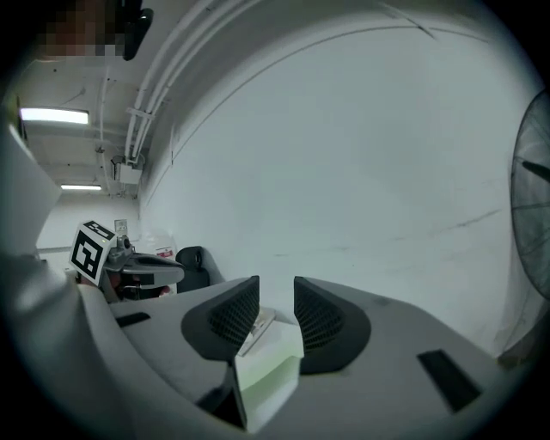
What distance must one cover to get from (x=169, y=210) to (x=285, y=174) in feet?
5.001

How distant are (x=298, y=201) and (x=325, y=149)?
9.04 inches

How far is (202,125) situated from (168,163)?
896 mm

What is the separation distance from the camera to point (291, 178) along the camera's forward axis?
1.709ft

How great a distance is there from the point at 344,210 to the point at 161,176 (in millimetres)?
2353

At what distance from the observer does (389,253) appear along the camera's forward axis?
346 mm

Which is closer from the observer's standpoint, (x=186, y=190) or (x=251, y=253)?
(x=251, y=253)

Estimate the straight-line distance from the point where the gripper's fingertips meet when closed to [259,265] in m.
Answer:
0.552

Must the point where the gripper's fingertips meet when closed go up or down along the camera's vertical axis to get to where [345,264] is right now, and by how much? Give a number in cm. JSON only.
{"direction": "down", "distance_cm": 12.0}

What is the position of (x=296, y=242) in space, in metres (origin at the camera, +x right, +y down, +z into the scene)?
(0.080, 0.107, 0.520)

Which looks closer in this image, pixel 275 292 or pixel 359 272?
pixel 359 272

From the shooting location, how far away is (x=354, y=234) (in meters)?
0.408

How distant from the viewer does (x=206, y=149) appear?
836 millimetres

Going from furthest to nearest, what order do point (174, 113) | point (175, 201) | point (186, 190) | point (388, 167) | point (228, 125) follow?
1. point (174, 113)
2. point (175, 201)
3. point (186, 190)
4. point (228, 125)
5. point (388, 167)

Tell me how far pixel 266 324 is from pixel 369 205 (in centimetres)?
63.2

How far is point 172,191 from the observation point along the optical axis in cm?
123.0

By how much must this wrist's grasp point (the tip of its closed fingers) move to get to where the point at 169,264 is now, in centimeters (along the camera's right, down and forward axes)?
(-17.5, 2.9, 7.1)

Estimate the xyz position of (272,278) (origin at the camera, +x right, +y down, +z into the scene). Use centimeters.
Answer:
(-1.7, 29.0, 57.9)

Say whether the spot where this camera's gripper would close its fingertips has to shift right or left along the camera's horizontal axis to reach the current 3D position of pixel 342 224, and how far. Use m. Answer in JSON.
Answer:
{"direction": "right", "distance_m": 0.240}

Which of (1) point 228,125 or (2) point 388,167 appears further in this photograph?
(1) point 228,125

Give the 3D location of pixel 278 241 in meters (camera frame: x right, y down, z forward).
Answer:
(0.007, 0.108, 0.563)

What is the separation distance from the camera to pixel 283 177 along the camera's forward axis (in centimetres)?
54.0

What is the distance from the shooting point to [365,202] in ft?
1.272

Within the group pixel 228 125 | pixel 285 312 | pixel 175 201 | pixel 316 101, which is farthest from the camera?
pixel 175 201

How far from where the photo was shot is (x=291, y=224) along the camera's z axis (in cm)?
52.7

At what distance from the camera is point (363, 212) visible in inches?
15.47

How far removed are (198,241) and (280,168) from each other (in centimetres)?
83.0
